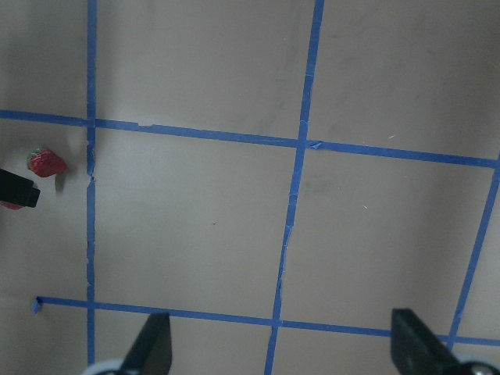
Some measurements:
Sideways adjustment for the strawberry @ (44,162)?
24cm to the left
Report the depth value at the strawberry @ (44,162).
approx. 40cm
Along the gripper frame's vertical axis, how far is the strawberry @ (44,162) from where the gripper points?
6cm up
